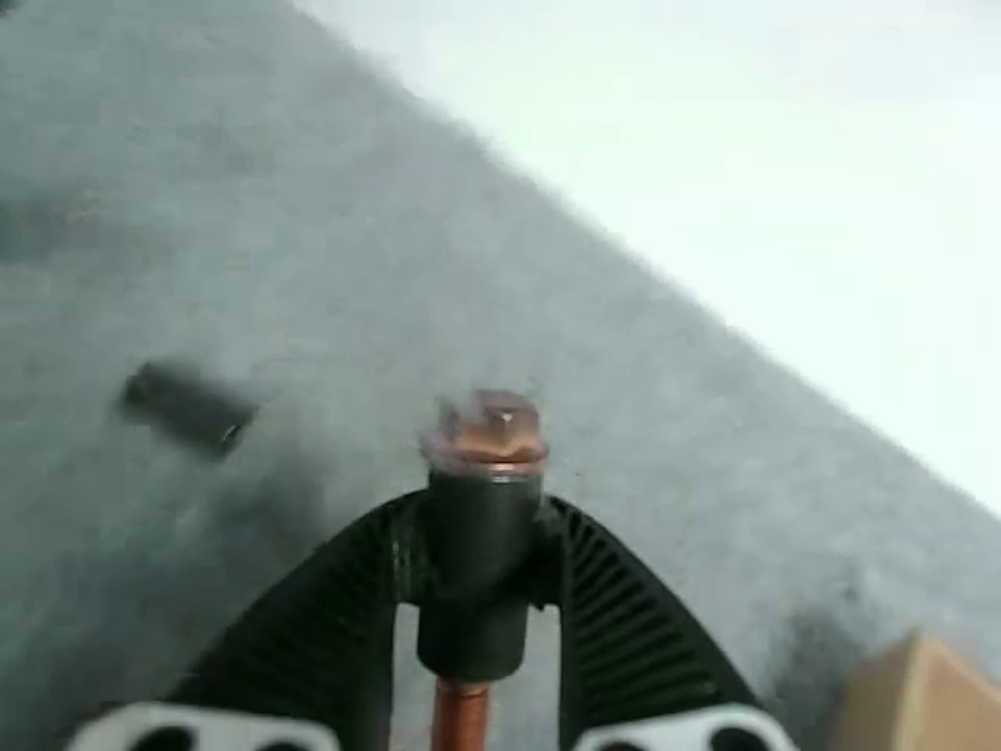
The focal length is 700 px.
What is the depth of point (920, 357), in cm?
39.9
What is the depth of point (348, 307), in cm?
29.3
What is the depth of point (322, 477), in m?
0.229
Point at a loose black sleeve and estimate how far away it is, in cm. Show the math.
Location: (185, 407)
Edge pixels: (132, 376), (241, 433)
Apparent size = √((241 − 132)² + (433 − 376)²) = 123 px
Actual size ≈ 3.6 cm
Distance from the camera = focal length × actual size / apparent size = 700 × 3.6 / 123 = 20.5 cm
